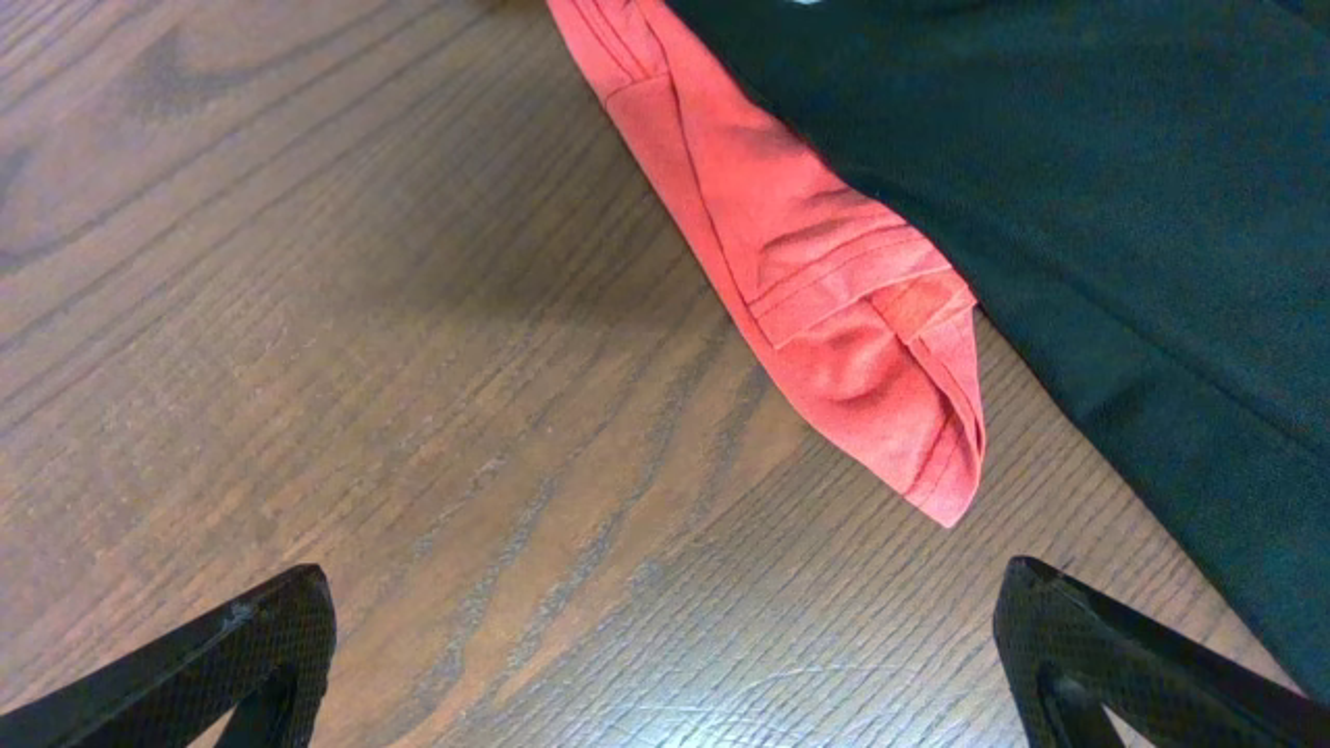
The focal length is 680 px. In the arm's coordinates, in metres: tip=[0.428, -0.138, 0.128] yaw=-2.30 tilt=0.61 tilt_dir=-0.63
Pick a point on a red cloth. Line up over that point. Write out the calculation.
Red cloth: pixel (832, 312)
Where the gripper would land: (688, 544)
Error right in the image ≈ 0.047 m
Error up in the image ≈ 0.074 m
Image right, in the arm's axes = (cos(yaw), sin(yaw)) = (cos(-2.30), sin(-2.30)) = (-0.666, -0.746)
Image up, in the arm's axes = (-sin(yaw), cos(yaw)) = (0.746, -0.666)
Move = error right × image right + error up × image up = 0.047 × (-0.666, -0.746) + 0.074 × (0.746, -0.666) = (0.024, -0.084) m
New position = tip + move = (0.428, -0.138) + (0.024, -0.084) = (0.452, -0.222) m
Distance to move = √(0.024² + (-0.084)²) = 0.087 m
Lined up before moving (within 0.02 m)? 0.087 ≥ 0.02, so no
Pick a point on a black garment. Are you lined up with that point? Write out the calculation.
Black garment: pixel (1081, 208)
Where the gripper would land: (688, 544)
Error right in the image ≈ 0.133 m
Error up in the image ≈ 0.111 m
Image right, in the arm's axes = (cos(yaw), sin(yaw)) = (cos(-2.30), sin(-2.30)) = (-0.666, -0.746)
Image up, in the arm's axes = (-sin(yaw), cos(yaw)) = (0.746, -0.666)
Move = error right × image right + error up × image up = 0.133 × (-0.666, -0.746) + 0.111 × (0.746, -0.666) = (-0.006, -0.173) m
New position = tip + move = (0.428, -0.138) + (-0.006, -0.173) = (0.422, -0.311) m
Distance to move = √((-0.006)² + (-0.173)²) = 0.173 m
Lined up (within 0.02 m)? 0.173 ≥ 0.02, so no
